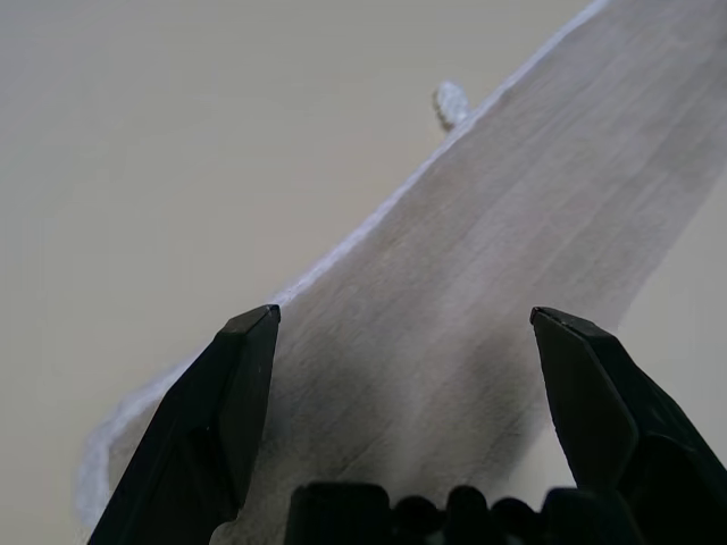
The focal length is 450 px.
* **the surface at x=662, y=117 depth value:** 23.3 cm
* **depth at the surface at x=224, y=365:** 8.8 cm
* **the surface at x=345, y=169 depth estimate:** 23.3 cm
